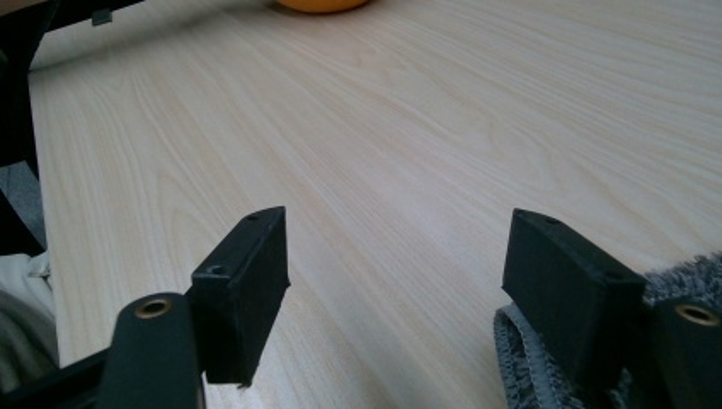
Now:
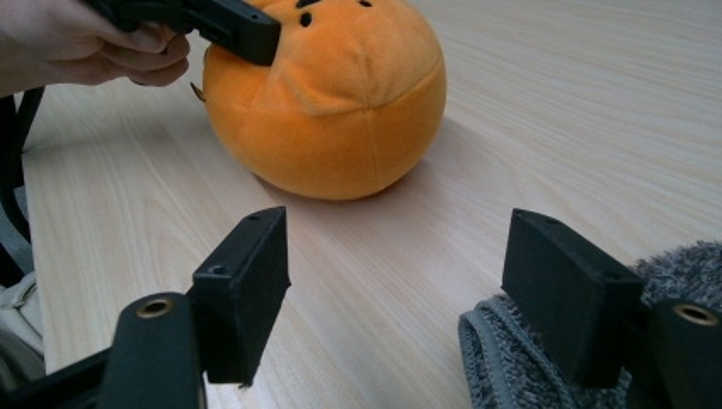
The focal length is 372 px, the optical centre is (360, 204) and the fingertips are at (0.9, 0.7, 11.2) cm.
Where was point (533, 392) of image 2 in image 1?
[580, 399]
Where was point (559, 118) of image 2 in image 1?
[601, 97]
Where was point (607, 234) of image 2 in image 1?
[654, 225]
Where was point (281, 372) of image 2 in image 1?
[301, 361]
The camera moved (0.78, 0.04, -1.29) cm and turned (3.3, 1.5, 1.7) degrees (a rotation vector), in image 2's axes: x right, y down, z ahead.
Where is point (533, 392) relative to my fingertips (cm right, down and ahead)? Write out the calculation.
In image 1: (580, 399)
Lens distortion: small
With the camera's turn undone = (580, 399) rotated by (-3.3, -1.5, -1.7) degrees = (580, 417)
Disparity in x = 580 - 533 = 47 px
Pixels from centre = 580 - 360 = 220 px
Depth = (focal length × move right - pixels from centre × move ahead) / disparity = (372 × 0.78 - 220 × (-1.29)) / 47 = (290.16 - (-283.8)) / 47 = 573.96 / 47 = 12.2 cm
Right of the camera = (x - centre x) × depth / focal length = (533 - 360) × 12.2 / 372 = 5.7 cm
Down from the camera = (y - centre y) × depth / focal length = (392 - 204) × 12.2 / 372 = 6.2 cm
Offset = (right, down, depth) - fingertips = (5.7, 6.2, 12.2) - (0.9, 0.7, 11.2) = (4.8, 5.5, 1.0) cm
Between the fingers? no
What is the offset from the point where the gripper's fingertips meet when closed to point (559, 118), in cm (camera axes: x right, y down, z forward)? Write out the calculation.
In image 1: (601, 97)
Lens distortion: small
With the camera's turn undone = (601, 97) rotated by (-3.3, -1.5, -1.7) degrees = (581, 115)
Disparity in x = 581 - 559 = 22 px
Pixels from centre = 581 - 360 = 221 px
Depth = (focal length × move right - pixels from centre × move ahead) / disparity = (372 × 0.78 - 221 × (-1.29)) / 22 = (290.16 - (-285.09)) / 22 = 575.25 / 22 = 26.1 cm
Right of the camera ≈ 14.1 cm
Down from the camera ≈ -6.1 cm
Offset = (right, down, depth) - fingertips = (14.1, -6.1, 26.1) - (0.9, 0.7, 11.2) = (13.2, -6.8, 14.9) cm
Between the fingers? no
